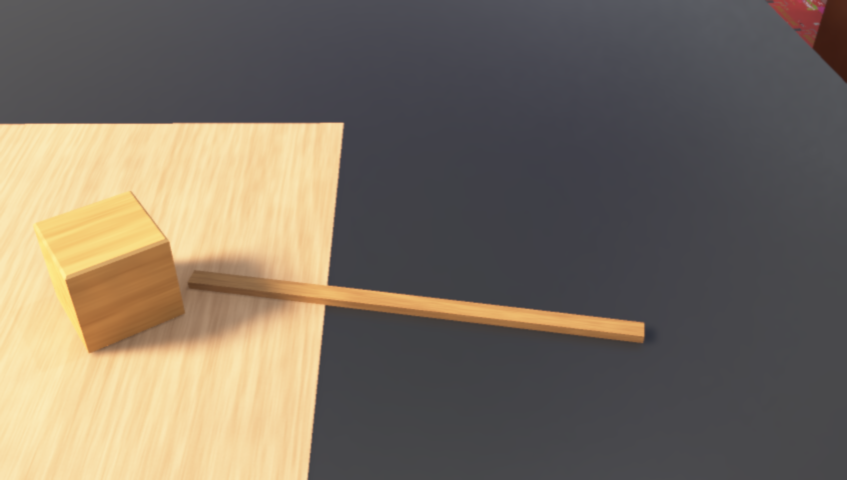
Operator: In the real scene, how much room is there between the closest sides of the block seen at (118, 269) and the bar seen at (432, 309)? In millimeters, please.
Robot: 9 mm
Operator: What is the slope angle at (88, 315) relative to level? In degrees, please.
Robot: 90 degrees
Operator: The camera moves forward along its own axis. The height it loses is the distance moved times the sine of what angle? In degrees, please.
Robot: 39 degrees
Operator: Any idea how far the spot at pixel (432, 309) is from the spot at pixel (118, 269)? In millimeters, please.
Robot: 139 mm
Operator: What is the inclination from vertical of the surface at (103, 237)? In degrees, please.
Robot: 90 degrees
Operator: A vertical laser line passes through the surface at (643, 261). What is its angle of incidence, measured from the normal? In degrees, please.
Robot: 0 degrees
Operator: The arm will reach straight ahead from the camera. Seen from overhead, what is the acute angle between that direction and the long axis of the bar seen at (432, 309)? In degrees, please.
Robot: 81 degrees
